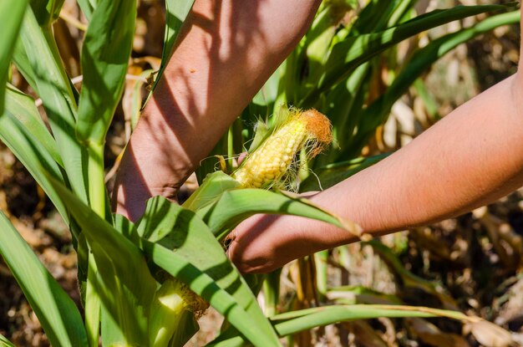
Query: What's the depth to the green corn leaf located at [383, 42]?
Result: 1.53 m
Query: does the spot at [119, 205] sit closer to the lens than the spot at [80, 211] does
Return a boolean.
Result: False
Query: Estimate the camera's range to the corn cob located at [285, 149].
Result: 1.29 m
